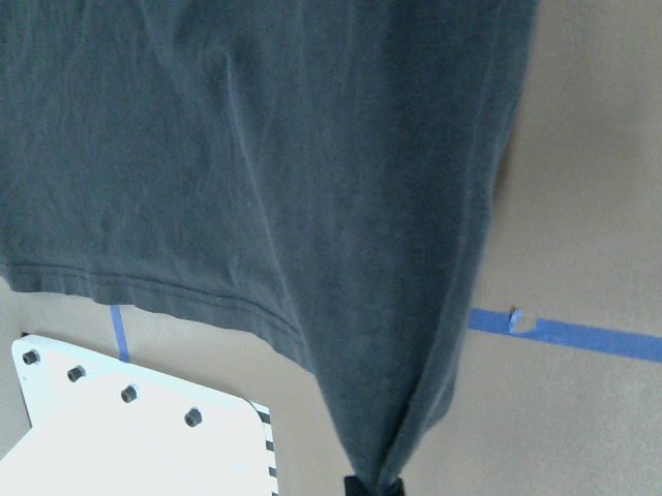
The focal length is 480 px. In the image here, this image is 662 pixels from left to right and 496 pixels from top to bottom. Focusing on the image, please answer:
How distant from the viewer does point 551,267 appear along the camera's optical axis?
0.18m

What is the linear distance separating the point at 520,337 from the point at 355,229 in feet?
0.27

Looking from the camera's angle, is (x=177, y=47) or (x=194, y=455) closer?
(x=177, y=47)

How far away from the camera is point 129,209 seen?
0.29 metres

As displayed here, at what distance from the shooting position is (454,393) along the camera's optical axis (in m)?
0.22

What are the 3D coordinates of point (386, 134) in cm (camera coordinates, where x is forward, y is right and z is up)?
(18.9, 2.1, 4.4)

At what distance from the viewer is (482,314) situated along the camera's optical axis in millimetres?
203

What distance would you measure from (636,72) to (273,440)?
260 millimetres

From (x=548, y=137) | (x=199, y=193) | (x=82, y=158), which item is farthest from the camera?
(x=82, y=158)

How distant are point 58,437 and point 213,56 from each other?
25.6cm

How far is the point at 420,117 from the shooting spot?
18.5 centimetres

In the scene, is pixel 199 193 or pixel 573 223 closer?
pixel 573 223

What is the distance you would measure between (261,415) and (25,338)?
0.796 ft

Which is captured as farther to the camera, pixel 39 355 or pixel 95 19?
pixel 39 355

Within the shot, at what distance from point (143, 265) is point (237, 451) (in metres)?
0.13

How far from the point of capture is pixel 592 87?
16.1cm

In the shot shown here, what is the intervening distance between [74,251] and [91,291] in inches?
1.21

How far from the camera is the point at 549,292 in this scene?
0.19m

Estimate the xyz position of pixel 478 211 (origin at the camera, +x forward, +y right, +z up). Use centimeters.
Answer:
(18.8, 5.7, 1.4)

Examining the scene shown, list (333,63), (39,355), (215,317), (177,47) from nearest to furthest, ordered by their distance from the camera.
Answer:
1. (333,63)
2. (177,47)
3. (215,317)
4. (39,355)

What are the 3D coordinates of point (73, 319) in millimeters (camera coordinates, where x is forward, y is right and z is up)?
(368, -199, -57)

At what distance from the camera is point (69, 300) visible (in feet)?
1.19

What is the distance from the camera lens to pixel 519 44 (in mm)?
169
